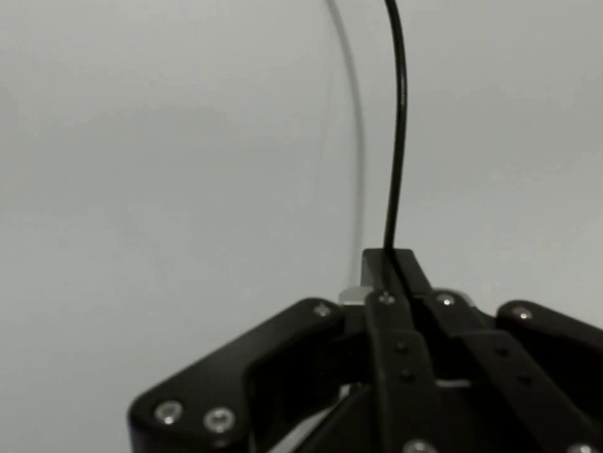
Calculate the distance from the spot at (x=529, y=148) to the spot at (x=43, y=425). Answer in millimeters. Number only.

274

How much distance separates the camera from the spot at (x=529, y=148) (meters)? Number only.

0.239

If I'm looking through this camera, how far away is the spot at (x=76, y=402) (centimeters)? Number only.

21.6

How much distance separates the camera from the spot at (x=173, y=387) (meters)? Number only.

0.092

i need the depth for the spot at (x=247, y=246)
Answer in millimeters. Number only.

219

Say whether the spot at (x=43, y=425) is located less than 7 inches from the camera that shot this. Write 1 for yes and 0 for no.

0

